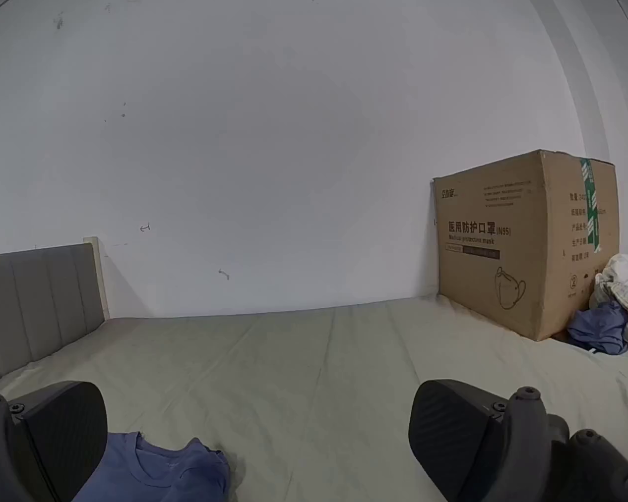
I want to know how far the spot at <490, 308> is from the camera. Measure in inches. Approximately 32.8 in.
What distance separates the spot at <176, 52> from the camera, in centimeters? Somewhere near 97.6 cm.
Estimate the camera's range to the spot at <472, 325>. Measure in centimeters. About 78.6 cm from the camera.
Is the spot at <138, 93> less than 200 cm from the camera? Yes.
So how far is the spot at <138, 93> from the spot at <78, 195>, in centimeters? That's roughly 56.2 cm.
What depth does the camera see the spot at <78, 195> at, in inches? About 38.4 in from the camera.
